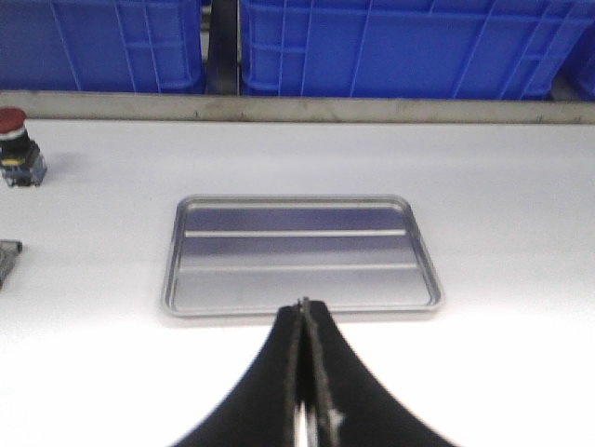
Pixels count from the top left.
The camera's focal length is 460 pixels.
[request] What's the distance to the tray at column 297, row 252 from the camera position in centimeters?
[reply] The estimated depth of the tray at column 297, row 252 from the camera is 42.5 cm.
[request] Which lies at a shorter distance from the camera: point column 410, row 73 or point column 115, row 190?
[reply] In the depth comparison of point column 410, row 73 and point column 115, row 190, the closer one is point column 115, row 190.
[request] Which is nearer in depth, point column 415, row 250 or point column 445, row 375?
[reply] Of point column 415, row 250 and point column 445, row 375, the one in front from the camera's view is point column 445, row 375.
